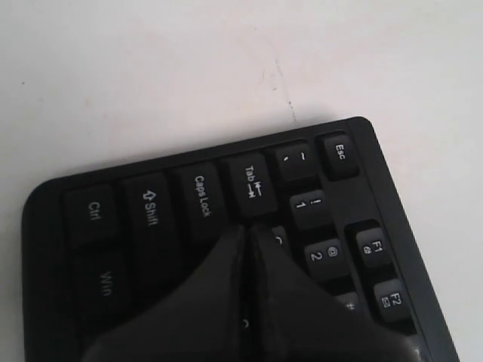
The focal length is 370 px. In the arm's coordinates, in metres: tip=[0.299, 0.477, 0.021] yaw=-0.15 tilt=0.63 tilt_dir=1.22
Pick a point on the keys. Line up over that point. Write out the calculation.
Keys: pixel (200, 197)
Where the gripper would land: (232, 269)
Gap right in the picture ≈ -0.015 m
Gap up in the picture ≈ 0.025 m
Picture right, in the arm's axes = (cos(yaw), sin(yaw)) = (cos(-0.15), sin(-0.15)) = (0.989, -0.149)
Picture up, in the arm's axes = (-sin(yaw), cos(yaw)) = (0.149, 0.989)
Move = gap right × picture right + gap up × picture up = -0.015 × (0.989, -0.149) + 0.025 × (0.149, 0.989) = (-0.011, 0.027) m
Target = tip + move = (0.299, 0.477) + (-0.011, 0.027) = (0.288, 0.504) m
Distance to move = √((-0.011)² + 0.027²) = 0.029 m
Lined up before the move (within 0.02 m)? 0.029 ≥ 0.02, so no
